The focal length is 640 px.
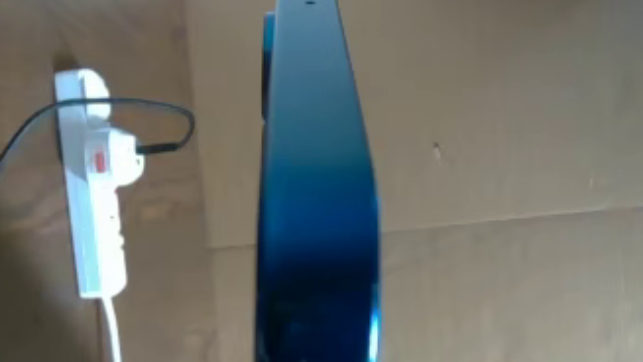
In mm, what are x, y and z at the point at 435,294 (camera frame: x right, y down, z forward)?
(165, 165, 933)

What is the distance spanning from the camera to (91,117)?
563mm

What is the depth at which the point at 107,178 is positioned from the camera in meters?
0.552

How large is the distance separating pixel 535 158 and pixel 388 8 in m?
0.299

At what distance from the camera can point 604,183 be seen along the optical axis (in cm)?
89.5

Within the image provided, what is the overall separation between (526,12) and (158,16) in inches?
20.01

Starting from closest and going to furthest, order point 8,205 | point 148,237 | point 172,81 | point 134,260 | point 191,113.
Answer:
1. point 8,205
2. point 134,260
3. point 148,237
4. point 172,81
5. point 191,113

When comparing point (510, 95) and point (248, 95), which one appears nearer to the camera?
point (510, 95)

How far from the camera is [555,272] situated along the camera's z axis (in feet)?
2.976

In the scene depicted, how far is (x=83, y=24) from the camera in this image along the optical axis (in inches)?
25.05

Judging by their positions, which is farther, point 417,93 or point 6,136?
point 417,93

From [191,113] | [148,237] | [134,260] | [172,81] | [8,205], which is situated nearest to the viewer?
[8,205]

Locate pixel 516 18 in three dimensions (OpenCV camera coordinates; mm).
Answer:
(270, -226, 911)

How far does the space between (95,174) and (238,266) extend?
0.462m

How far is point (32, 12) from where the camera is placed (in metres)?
0.538

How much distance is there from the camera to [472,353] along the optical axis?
0.926 metres

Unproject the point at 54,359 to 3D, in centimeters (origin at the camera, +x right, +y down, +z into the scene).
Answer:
(-21.9, 14.5, 50.7)

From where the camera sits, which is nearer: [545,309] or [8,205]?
[8,205]

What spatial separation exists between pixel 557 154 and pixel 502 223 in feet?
0.398

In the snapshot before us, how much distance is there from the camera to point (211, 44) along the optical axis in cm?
98.9

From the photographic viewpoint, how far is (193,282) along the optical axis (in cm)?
88.6

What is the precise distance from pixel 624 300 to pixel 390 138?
394 mm

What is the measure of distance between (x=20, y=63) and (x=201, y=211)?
481 millimetres
